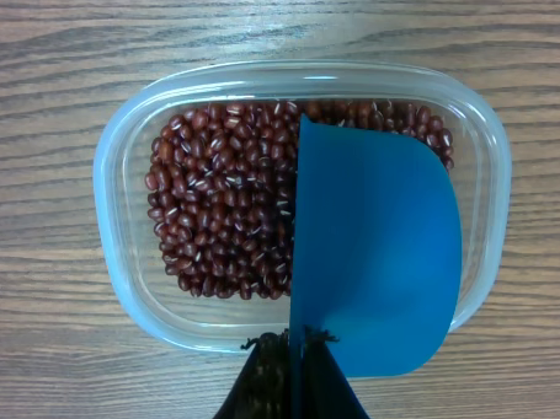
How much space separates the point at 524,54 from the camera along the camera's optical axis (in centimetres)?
20.3

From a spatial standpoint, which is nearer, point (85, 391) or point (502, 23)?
point (502, 23)

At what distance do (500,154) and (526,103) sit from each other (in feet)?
0.298

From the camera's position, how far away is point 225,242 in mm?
179

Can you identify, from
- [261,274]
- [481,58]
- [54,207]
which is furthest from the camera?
[54,207]

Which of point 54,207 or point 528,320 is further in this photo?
point 528,320

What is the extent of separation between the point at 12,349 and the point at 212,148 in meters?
0.203

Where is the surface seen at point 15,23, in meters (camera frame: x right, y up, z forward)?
(-0.130, 0.092, 0.203)

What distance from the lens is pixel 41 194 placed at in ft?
0.752

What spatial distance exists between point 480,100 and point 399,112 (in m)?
0.033

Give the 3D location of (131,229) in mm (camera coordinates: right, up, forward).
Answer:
(-61, -8, 167)

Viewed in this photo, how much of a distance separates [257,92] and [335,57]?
7.7 centimetres

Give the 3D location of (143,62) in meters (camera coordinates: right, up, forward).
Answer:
(-0.070, 0.076, 0.207)

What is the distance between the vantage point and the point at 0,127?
0.716ft

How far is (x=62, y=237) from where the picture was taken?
23.7 cm

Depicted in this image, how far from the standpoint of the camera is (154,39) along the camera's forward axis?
20.4 centimetres

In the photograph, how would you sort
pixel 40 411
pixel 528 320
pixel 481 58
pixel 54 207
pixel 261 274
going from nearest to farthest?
pixel 261 274, pixel 481 58, pixel 54 207, pixel 528 320, pixel 40 411

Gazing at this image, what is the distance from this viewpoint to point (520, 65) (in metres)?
0.204

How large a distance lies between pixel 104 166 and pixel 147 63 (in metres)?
0.082

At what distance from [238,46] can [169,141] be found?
2.70 inches

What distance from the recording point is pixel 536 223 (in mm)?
231

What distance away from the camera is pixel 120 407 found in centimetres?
27.4

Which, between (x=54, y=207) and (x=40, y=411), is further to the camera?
(x=40, y=411)
